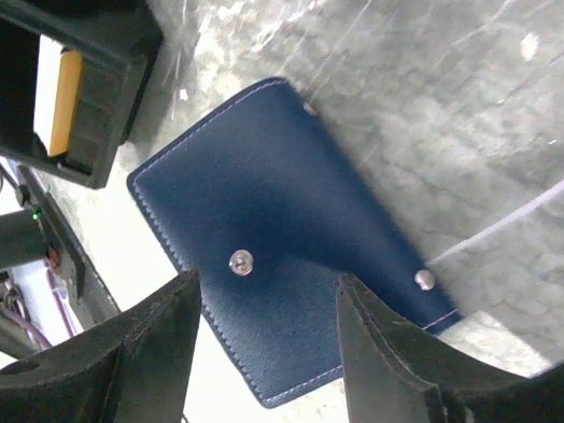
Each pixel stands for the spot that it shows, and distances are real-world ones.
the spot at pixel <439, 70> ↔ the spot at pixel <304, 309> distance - 3.5in
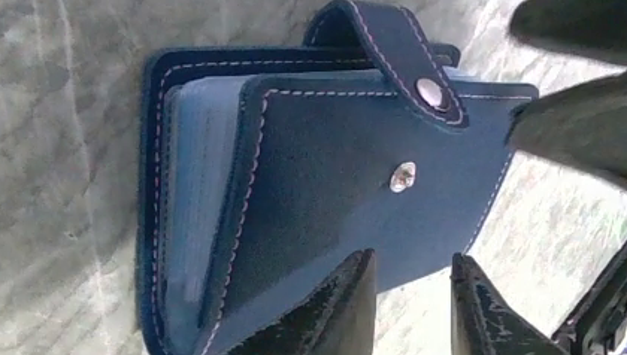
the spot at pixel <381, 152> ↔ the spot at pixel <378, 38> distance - 1.1in
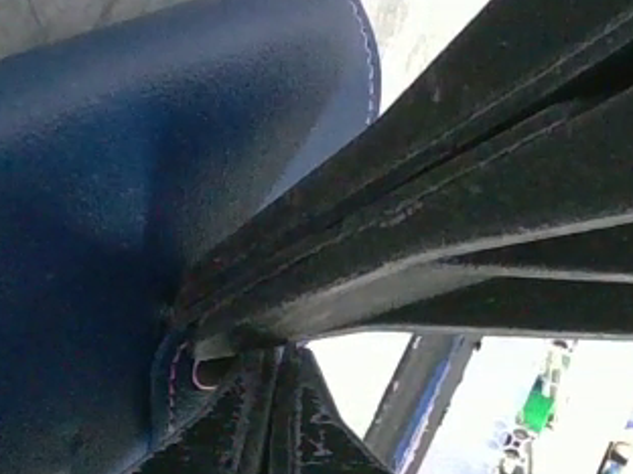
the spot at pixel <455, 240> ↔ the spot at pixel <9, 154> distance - 2.1in
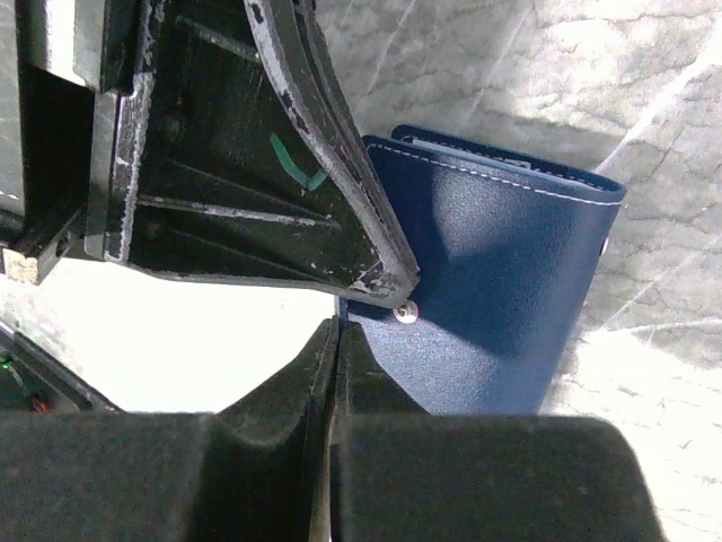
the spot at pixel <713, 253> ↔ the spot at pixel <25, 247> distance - 6.5in
